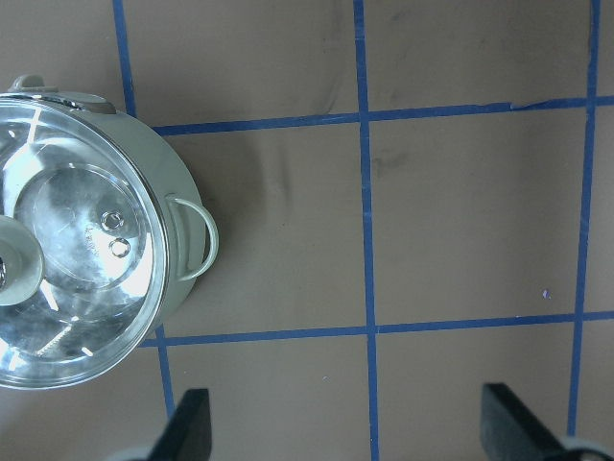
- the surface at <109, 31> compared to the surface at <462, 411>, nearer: the surface at <109, 31>
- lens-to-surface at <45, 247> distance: 419 millimetres
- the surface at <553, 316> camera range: 508 millimetres
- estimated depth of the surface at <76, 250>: 421 millimetres
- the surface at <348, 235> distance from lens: 491 millimetres
